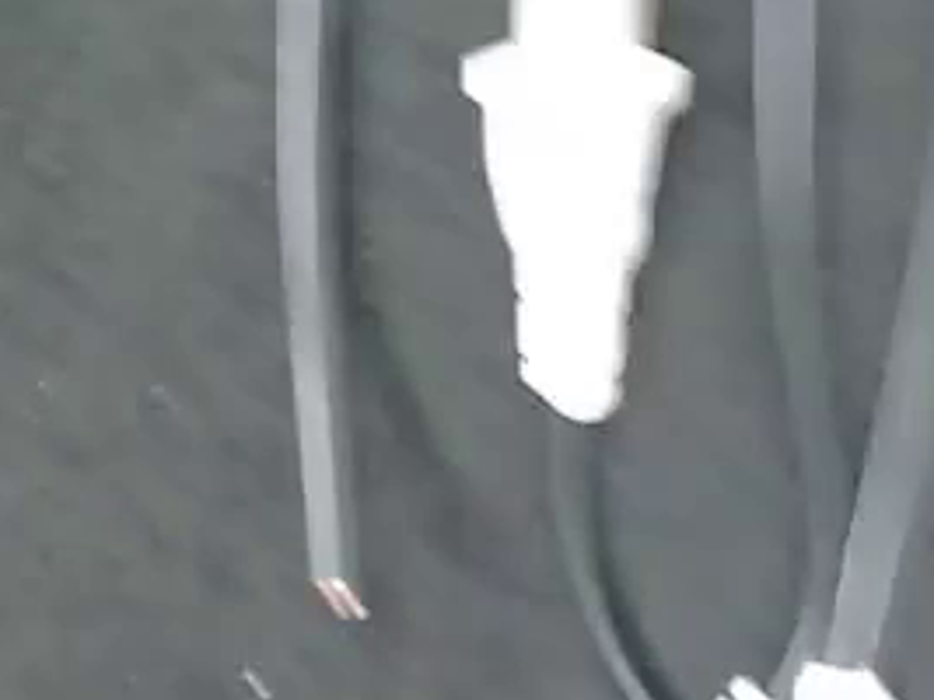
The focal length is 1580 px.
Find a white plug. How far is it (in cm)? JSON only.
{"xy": [575, 96], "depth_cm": 17.3}
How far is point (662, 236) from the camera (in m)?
0.184
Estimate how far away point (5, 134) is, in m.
0.179
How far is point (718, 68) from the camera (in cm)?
17.8
